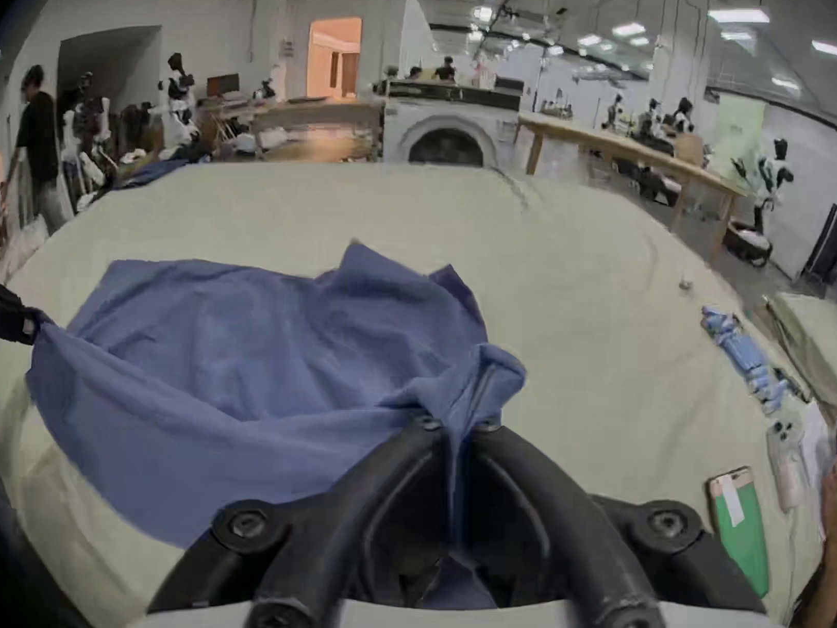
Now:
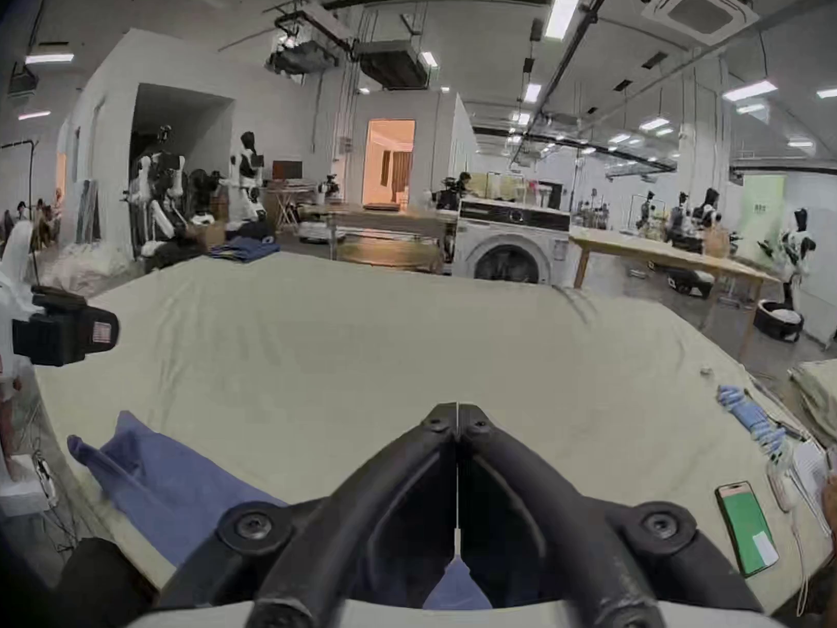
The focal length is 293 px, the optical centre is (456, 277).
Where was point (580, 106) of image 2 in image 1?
[549, 7]
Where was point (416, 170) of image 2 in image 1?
[364, 69]
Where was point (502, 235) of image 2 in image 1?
[439, 117]
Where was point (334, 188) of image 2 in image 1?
[270, 93]
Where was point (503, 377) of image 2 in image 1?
hidden
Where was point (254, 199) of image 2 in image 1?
[186, 121]
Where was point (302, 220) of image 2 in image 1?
[239, 133]
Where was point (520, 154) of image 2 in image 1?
[482, 52]
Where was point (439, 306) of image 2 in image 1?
[336, 193]
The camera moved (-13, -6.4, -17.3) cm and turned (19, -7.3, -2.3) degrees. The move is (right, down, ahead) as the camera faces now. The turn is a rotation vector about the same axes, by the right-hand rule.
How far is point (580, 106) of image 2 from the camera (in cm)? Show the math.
Match in image 1: (549, 7)
Lens distortion: too large to triangulate
Depth by eye ≈ 719.4 cm
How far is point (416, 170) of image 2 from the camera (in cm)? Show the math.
Match in image 1: (364, 69)
Lens distortion: too large to triangulate
Depth by eye ≈ 612.8 cm
